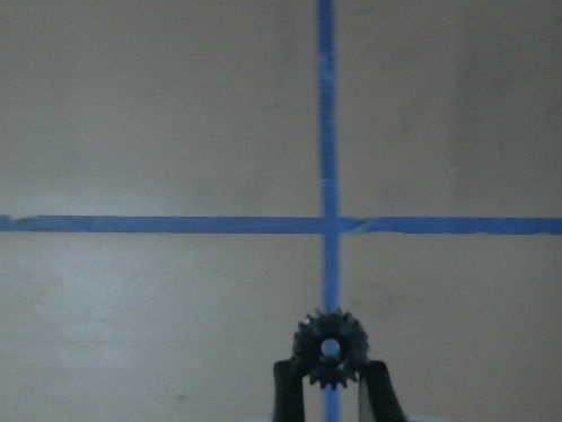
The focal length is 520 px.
What distance is there between pixel (219,295) and pixel (341,225), in centimetres? 8.5 centimetres
What distance is there between pixel (163,78) and pixel (81,168), in centimetres? 7.2 centimetres
What distance is there between pixel (220,12) and pixel (282,334), in centimetres? 19.1 centimetres
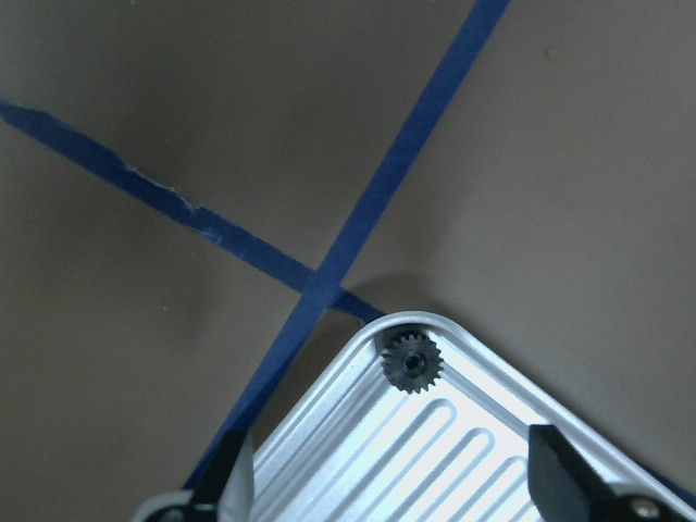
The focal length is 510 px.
What distance is there between pixel (102,493) and pixel (178,97), in centimetres? 15.4 centimetres
What distance is there between pixel (504,493) and pixel (169,362), in centimetres? 14.2 centimetres
What distance is there between pixel (356,166) and pixel (166,45), in centimetres? 7.5 centimetres
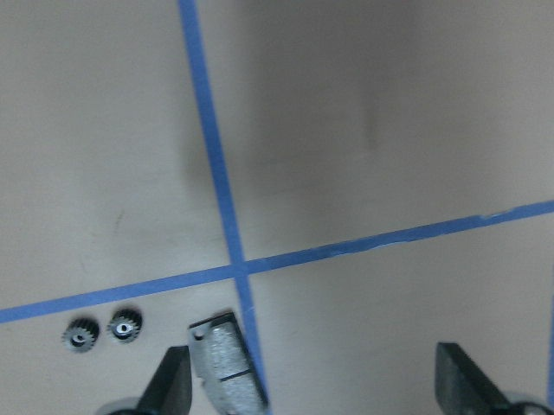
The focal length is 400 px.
What distance is there between pixel (236,187) and pixel (123,250), in centimetres? 8.6 centimetres
What distance is there between pixel (3,124) and pixel (283,197), in centimetres? 17.5 centimetres
What distance is there between pixel (330,55) and pixel (409,36), in centimetres? 5.1 centimetres
